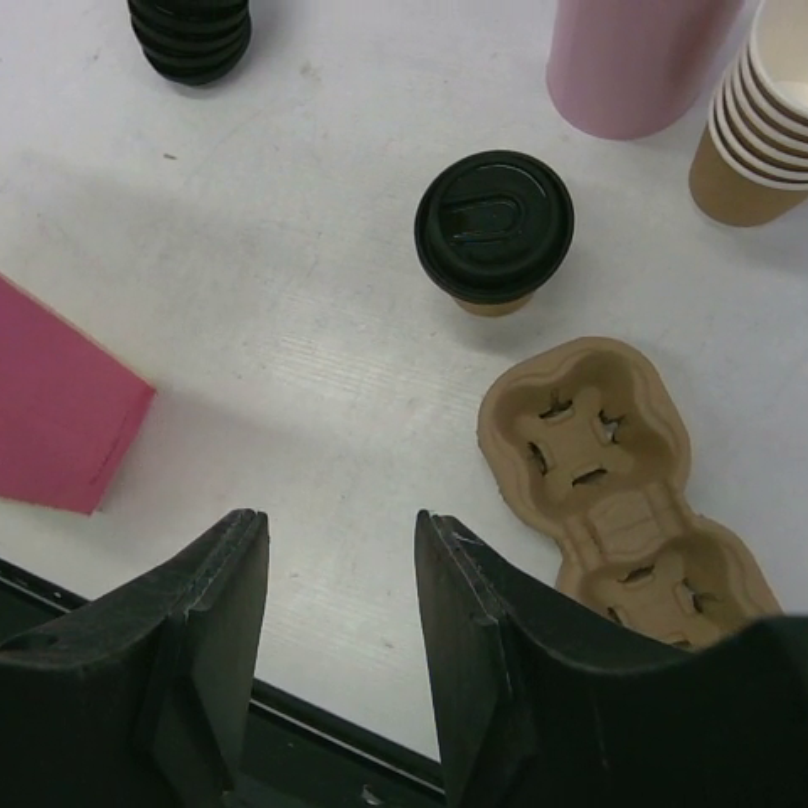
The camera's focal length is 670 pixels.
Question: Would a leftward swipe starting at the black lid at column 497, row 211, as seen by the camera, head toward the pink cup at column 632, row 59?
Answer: no

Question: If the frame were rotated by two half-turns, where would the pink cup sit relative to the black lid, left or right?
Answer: right

